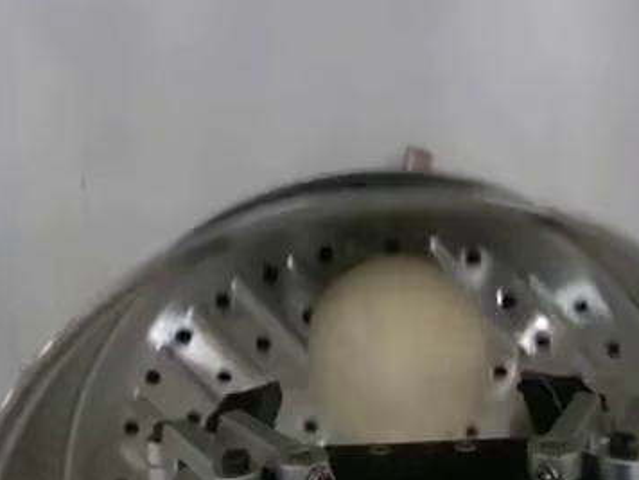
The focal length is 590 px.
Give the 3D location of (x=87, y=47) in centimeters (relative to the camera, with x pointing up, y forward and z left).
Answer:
(11.9, 38.3, 14.3)

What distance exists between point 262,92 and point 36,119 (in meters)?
0.14

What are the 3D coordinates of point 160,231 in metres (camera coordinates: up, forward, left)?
(0.006, 0.404, 0.104)

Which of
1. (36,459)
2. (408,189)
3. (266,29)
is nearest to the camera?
(408,189)

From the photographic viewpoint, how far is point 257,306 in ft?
0.83

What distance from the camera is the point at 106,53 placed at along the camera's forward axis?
15.10 inches

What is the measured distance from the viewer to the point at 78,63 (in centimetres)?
38.5

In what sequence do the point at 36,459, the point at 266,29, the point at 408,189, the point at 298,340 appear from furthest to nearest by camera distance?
the point at 266,29 → the point at 298,340 → the point at 36,459 → the point at 408,189

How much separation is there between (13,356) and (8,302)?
3.8 cm

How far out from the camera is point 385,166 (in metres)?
0.40

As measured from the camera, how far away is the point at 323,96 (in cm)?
38.9

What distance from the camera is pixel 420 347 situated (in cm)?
23.7

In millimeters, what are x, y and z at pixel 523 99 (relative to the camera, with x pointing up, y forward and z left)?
(94, 389, -137)

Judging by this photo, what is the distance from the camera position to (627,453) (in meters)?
0.14

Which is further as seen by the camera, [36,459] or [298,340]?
[298,340]

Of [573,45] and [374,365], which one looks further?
[573,45]

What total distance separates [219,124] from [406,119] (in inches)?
4.80

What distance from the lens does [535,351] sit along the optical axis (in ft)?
0.86

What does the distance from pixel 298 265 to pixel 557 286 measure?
0.11 m

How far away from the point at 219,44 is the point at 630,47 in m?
0.27

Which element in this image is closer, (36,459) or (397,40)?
(36,459)

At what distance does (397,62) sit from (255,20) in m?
0.09

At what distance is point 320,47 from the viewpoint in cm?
38.4
